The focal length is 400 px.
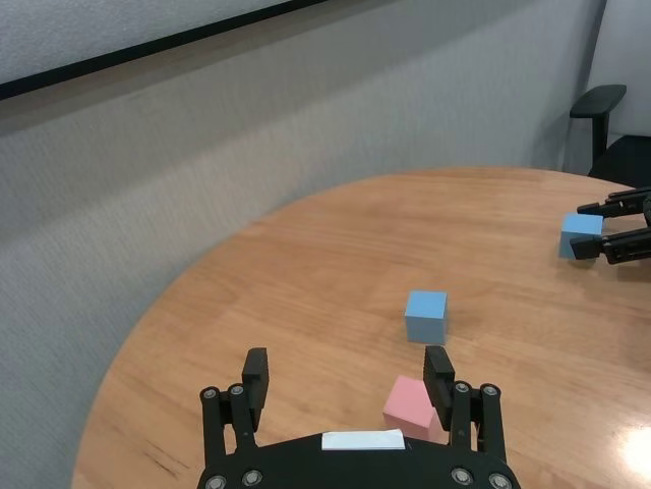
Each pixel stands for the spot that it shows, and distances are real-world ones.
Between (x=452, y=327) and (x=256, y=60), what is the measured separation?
39.7 centimetres

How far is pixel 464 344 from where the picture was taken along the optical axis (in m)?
0.312

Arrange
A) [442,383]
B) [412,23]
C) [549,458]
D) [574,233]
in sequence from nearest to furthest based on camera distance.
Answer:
[442,383], [549,458], [574,233], [412,23]

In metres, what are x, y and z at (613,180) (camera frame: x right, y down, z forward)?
(0.749, -0.173, 1.010)

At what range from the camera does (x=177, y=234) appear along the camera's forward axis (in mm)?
501

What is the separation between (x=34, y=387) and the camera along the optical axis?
1.438ft

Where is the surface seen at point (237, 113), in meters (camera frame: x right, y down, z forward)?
(-0.106, -0.172, 0.507)

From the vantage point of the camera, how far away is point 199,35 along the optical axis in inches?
16.86

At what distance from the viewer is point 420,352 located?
0.316 meters

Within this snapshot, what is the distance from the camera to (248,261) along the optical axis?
0.486 meters

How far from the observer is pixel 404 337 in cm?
33.2

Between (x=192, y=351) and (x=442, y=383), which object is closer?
(x=442, y=383)

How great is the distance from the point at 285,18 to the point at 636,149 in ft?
3.621

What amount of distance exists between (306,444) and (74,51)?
41.6 centimetres

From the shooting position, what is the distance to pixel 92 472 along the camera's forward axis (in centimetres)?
29.3

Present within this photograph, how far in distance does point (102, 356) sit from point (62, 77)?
310 mm

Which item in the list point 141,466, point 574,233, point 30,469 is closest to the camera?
point 141,466

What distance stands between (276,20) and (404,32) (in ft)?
0.848

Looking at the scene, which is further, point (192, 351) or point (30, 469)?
point (30, 469)

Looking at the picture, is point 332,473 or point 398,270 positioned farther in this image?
point 398,270

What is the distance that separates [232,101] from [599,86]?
44.39 inches

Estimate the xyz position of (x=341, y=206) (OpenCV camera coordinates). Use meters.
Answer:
(0.028, -0.058, 0.546)

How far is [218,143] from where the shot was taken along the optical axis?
50.2 centimetres
